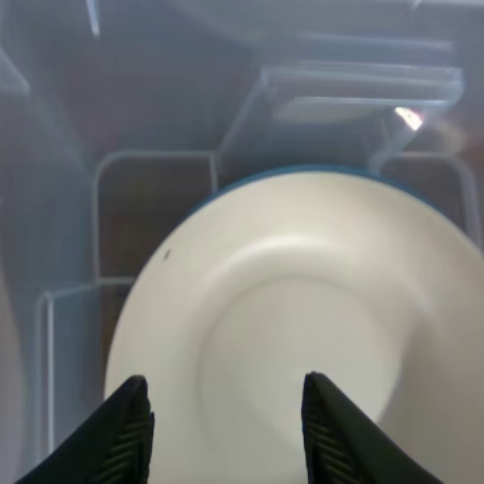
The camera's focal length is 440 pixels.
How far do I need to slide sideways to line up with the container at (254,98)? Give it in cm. 1.1 right
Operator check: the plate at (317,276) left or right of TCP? right
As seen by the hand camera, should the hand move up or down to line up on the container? up
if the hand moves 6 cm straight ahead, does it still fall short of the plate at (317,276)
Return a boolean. True
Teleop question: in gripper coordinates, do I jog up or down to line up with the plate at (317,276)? down
